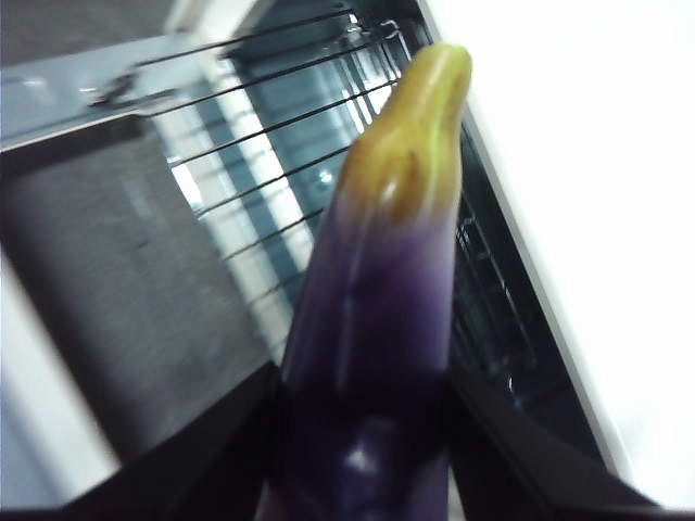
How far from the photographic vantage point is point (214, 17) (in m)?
0.256

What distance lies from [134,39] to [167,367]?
0.617 ft

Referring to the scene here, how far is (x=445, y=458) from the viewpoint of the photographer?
10.1cm

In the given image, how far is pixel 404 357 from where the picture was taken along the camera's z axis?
0.091m

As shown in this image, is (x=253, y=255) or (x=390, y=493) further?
(x=253, y=255)

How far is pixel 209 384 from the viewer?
28.5cm

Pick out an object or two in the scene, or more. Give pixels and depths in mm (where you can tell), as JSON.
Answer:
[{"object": "greenish stem cap", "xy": [418, 130], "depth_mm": 97}, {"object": "wire rack", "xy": [262, 185]}, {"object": "eggplant", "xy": [375, 359], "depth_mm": 90}]

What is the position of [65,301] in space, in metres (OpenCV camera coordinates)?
(-0.147, 0.021, 0.250)

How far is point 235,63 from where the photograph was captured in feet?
0.905

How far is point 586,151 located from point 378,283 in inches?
5.65

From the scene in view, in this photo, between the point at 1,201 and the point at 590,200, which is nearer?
the point at 590,200

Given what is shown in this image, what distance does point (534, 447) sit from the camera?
0.080m

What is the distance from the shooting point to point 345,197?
94 millimetres

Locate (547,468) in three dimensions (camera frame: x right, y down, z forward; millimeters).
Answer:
(29, 31, 74)

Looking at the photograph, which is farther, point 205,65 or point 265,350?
point 265,350

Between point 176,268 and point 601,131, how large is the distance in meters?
0.225

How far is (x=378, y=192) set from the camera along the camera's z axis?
9.1 cm
